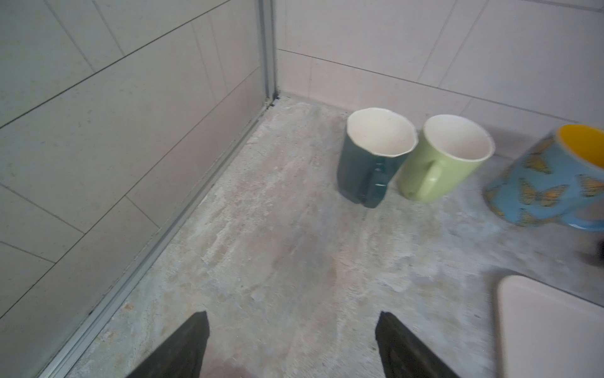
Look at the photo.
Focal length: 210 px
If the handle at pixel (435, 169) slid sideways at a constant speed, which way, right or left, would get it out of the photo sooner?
right
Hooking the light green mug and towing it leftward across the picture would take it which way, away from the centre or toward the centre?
toward the centre
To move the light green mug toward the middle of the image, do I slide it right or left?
left
